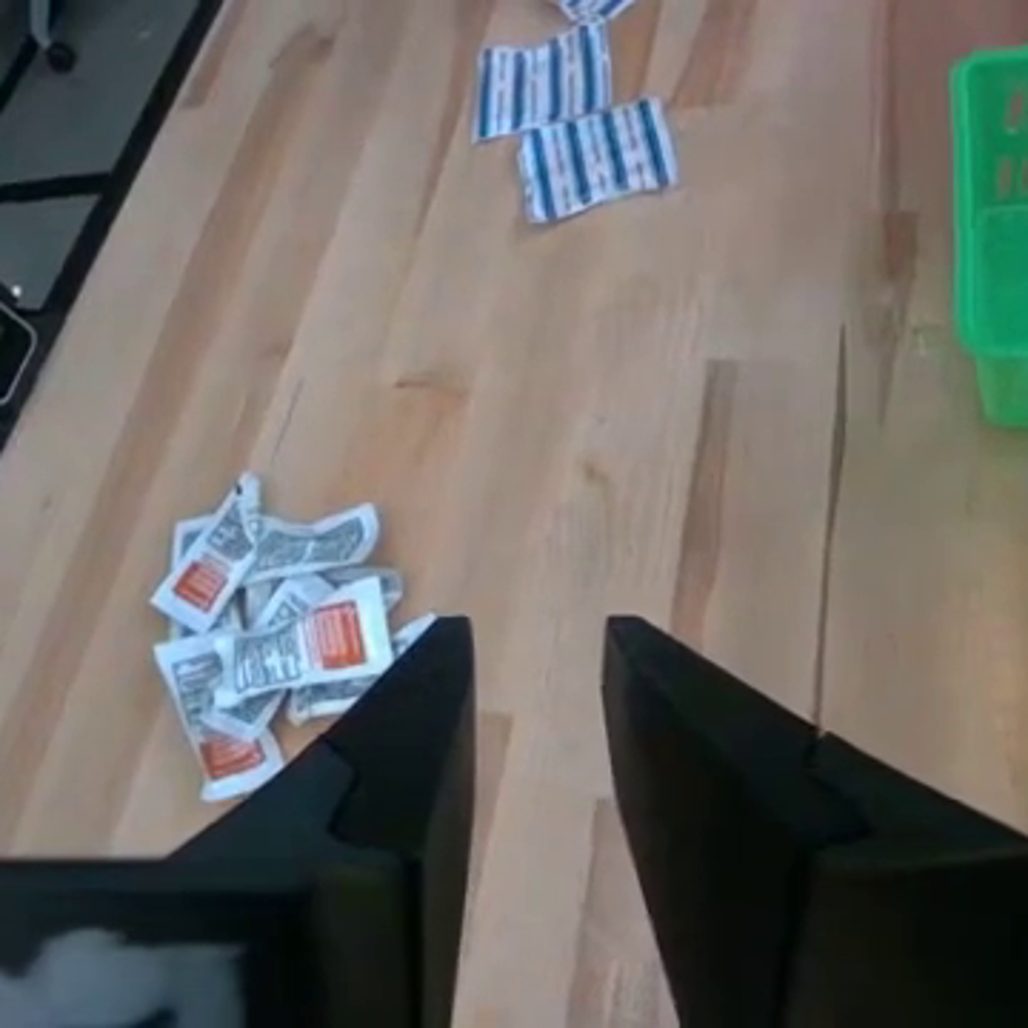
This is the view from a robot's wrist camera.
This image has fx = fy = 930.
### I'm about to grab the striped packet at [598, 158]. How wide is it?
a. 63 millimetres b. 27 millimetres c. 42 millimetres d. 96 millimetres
a.

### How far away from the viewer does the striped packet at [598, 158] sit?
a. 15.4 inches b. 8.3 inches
a.

